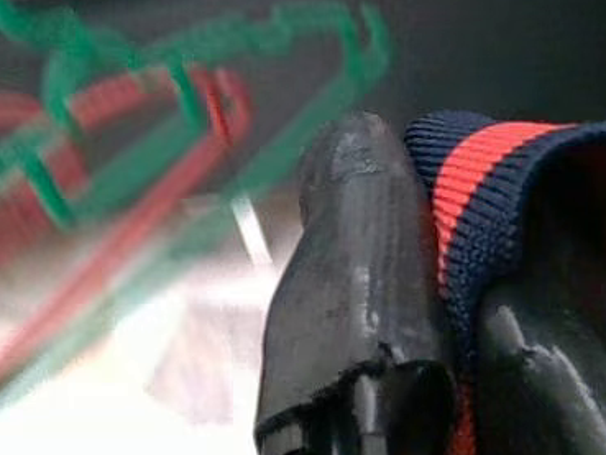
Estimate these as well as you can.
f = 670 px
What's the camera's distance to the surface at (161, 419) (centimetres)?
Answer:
It's 107.5cm away.
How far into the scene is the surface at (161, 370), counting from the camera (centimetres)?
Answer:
It's roughly 114.5cm from the lens.
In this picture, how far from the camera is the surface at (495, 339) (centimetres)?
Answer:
About 6.0cm.
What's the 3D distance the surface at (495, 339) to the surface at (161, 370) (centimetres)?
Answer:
About 113.7cm.
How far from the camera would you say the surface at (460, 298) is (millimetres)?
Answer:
Approximately 61mm.
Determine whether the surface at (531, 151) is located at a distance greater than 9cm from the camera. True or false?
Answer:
False
